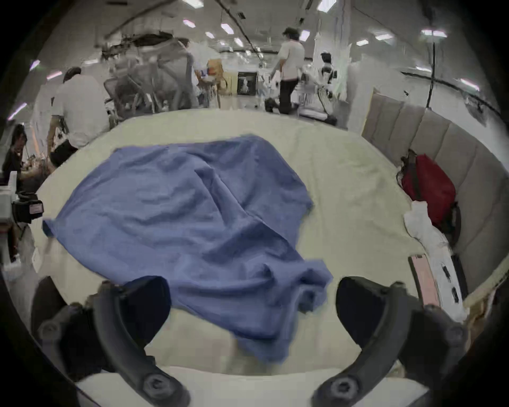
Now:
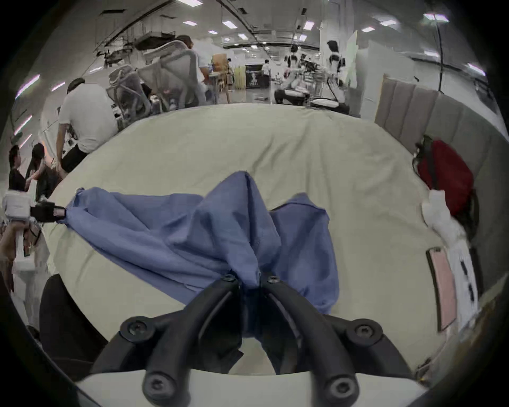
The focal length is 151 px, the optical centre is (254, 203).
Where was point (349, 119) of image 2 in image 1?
[337, 132]
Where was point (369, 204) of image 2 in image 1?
[355, 214]
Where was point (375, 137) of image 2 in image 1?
[362, 150]
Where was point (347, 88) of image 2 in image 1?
[336, 100]
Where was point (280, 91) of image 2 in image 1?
[270, 100]
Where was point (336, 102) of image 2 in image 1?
[325, 114]
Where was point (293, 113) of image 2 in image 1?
[284, 123]
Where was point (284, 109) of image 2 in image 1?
[275, 119]
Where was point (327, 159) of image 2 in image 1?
[317, 172]
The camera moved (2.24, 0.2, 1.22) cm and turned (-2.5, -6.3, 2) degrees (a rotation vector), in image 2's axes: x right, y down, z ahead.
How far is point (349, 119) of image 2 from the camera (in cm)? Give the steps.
In image 1: (337, 132)
Lens distortion: too large to triangulate
Estimated depth ≈ 64.9 cm
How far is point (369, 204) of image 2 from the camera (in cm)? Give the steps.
In image 1: (355, 214)
Lens distortion: too large to triangulate
Estimated depth ≈ 22.2 cm
